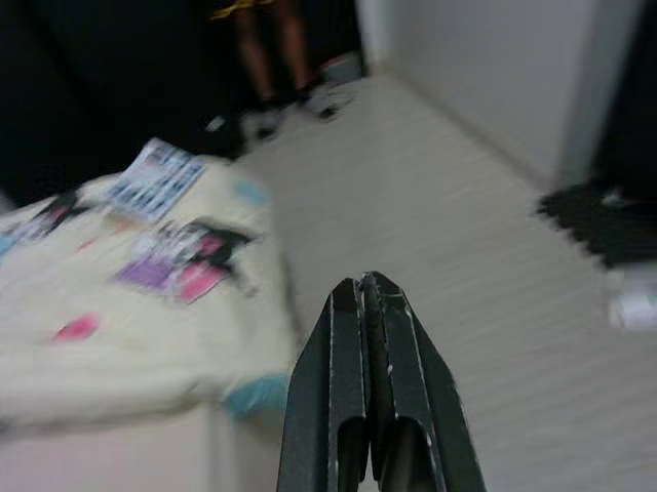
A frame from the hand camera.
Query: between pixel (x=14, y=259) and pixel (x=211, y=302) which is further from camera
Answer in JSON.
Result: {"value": "pixel (x=14, y=259)"}
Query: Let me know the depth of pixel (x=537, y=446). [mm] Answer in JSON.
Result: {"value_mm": 827}
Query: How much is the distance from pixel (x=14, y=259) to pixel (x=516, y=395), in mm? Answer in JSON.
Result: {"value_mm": 1099}
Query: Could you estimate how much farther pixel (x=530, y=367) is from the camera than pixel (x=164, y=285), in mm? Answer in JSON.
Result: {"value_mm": 255}
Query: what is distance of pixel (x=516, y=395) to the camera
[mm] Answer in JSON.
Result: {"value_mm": 887}
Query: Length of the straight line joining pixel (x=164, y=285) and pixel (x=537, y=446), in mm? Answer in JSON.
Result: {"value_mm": 770}
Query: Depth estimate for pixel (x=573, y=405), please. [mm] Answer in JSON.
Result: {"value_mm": 854}
